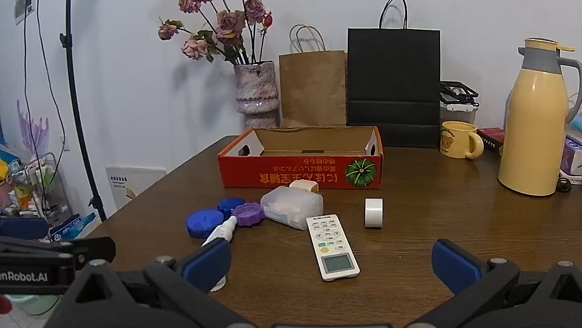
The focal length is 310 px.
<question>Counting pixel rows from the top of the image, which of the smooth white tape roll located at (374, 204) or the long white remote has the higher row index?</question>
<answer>the long white remote</answer>
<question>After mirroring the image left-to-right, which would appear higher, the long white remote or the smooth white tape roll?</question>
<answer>the smooth white tape roll</answer>
